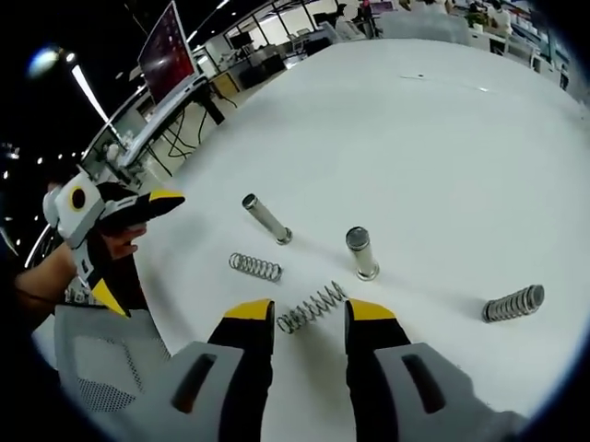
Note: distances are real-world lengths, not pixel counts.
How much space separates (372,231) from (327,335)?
8.6cm

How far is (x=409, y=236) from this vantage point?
0.13 meters

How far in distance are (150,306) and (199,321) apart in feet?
0.44

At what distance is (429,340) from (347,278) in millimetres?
77

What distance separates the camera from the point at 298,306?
0.14m

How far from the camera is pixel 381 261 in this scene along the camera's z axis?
5.23 inches

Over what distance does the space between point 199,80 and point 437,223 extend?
1.531ft

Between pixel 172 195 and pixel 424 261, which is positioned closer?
pixel 424 261

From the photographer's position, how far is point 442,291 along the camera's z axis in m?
0.10

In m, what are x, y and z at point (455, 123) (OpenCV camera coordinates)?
(0.193, -0.120, 0.167)

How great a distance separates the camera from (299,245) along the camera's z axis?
16.8cm

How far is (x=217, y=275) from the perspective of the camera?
0.611 ft

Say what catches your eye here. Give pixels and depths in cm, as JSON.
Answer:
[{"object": "small coiled steel spring", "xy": [322, 302], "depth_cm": 13.4}]

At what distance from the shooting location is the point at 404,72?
0.941 ft

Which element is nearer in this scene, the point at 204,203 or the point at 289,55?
the point at 204,203

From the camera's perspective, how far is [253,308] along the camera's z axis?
93 mm

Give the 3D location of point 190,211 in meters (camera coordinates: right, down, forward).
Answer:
(-0.183, -0.013, 0.281)
